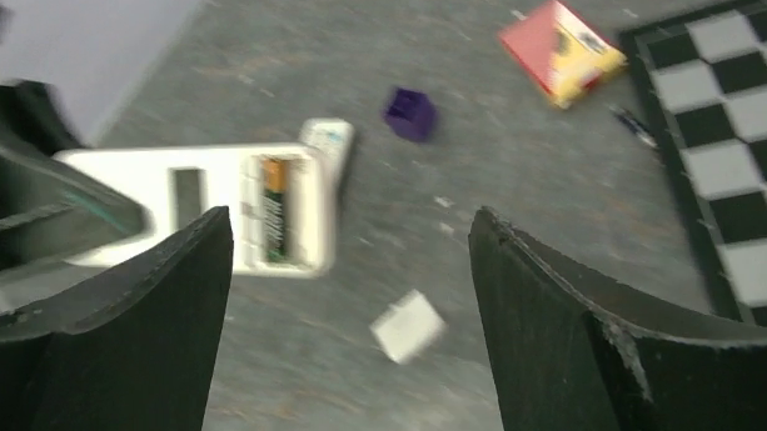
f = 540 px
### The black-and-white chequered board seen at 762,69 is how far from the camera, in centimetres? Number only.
37.8

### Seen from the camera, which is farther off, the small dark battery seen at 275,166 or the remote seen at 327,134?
remote

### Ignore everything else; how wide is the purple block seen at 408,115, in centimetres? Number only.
4.5

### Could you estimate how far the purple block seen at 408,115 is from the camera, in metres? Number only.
0.478

